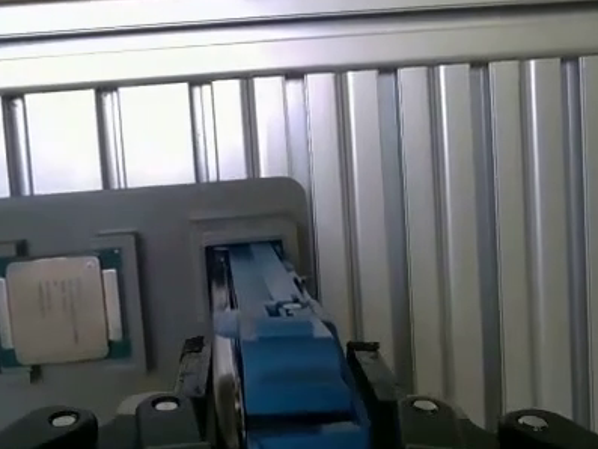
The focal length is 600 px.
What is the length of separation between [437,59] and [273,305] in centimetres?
15.4

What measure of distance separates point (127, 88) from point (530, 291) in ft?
0.647

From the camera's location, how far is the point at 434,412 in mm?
121

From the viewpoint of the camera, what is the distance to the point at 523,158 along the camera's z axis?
271 millimetres

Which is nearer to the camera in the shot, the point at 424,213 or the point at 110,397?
the point at 110,397

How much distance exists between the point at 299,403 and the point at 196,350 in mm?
47

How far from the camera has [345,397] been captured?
11.9cm

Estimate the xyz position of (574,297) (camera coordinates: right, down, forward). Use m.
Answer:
(0.121, 0.032, 0.280)

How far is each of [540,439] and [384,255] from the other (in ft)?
0.505

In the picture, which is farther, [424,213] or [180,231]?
[424,213]

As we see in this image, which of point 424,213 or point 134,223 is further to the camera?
point 424,213

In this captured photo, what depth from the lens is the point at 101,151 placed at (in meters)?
0.243

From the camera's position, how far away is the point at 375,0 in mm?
254

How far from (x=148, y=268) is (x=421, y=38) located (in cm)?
15.2

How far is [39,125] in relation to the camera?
0.238 metres

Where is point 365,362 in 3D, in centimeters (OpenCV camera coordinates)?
(1.5, 3.3, 14.7)

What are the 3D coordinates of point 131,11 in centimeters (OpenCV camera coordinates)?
(-7.0, -9.0, 24.0)

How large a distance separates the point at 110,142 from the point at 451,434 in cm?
18.5

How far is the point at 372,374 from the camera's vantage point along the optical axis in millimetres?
139

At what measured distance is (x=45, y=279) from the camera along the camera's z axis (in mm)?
225

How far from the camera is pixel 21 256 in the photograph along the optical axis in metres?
0.225
